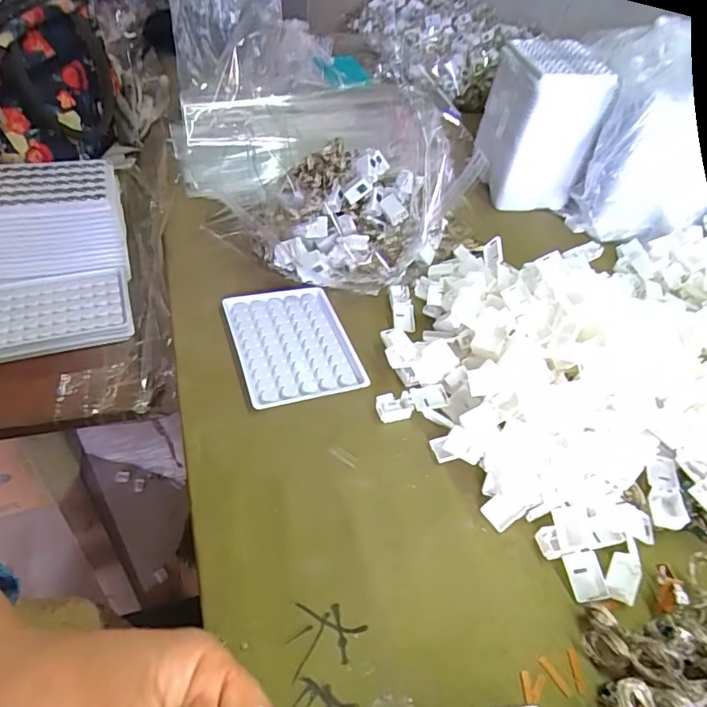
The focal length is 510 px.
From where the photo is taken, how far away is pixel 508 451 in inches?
14.07

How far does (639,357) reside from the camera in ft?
1.256

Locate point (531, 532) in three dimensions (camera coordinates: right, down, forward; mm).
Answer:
(119, 119, 342)

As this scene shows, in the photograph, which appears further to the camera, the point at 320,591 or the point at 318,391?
the point at 318,391

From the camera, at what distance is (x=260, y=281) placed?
1.571 feet

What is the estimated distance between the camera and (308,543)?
1.032ft

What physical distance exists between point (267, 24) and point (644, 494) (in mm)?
741

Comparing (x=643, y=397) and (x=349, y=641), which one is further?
(x=643, y=397)

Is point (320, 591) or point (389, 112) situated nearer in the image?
point (320, 591)

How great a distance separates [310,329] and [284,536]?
0.186 m

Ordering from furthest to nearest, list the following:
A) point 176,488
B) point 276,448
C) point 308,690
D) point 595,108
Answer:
point 176,488 → point 595,108 → point 276,448 → point 308,690

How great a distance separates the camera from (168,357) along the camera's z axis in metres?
0.465

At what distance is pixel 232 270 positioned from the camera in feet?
1.612

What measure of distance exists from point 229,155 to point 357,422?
1.398ft

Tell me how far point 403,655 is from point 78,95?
65.9 cm

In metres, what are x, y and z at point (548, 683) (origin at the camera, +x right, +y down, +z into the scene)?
(0.106, 0.180, 0.279)

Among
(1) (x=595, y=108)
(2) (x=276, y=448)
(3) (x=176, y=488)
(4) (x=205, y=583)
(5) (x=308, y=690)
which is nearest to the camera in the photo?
(5) (x=308, y=690)

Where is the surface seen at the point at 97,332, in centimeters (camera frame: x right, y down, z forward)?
(-22.6, -1.9, 45.3)

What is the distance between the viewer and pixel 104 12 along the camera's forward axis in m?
0.757

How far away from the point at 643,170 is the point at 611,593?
0.455m

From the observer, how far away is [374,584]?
0.304 meters

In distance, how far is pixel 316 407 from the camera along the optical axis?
0.393 m

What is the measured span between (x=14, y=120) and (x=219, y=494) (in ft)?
1.557
